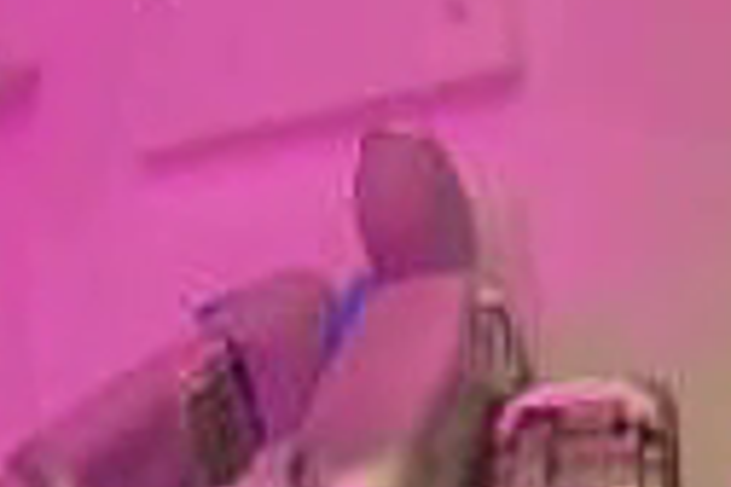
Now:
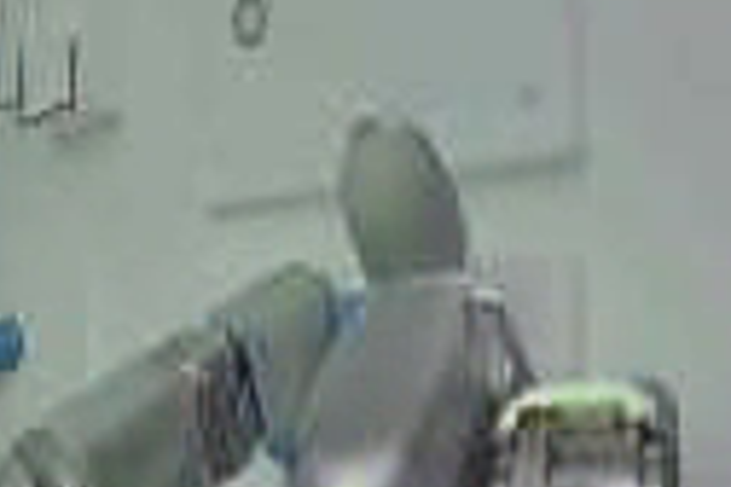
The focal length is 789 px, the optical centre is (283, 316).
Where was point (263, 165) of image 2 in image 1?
[186, 107]
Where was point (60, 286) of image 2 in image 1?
[0, 253]
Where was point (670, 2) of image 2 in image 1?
out of view
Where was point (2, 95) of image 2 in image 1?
out of view
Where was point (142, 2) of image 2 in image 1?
out of view
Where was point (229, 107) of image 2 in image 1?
[145, 49]
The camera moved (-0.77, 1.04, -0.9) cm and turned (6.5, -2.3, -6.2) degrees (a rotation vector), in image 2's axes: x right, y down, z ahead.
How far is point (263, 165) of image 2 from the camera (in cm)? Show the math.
In image 1: (186, 107)
Lens distortion: too large to triangulate
Estimated depth ≈ 20.6 cm
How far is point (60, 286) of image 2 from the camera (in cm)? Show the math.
In image 1: (0, 253)
Lens distortion: too large to triangulate
Estimated depth ≈ 27.8 cm
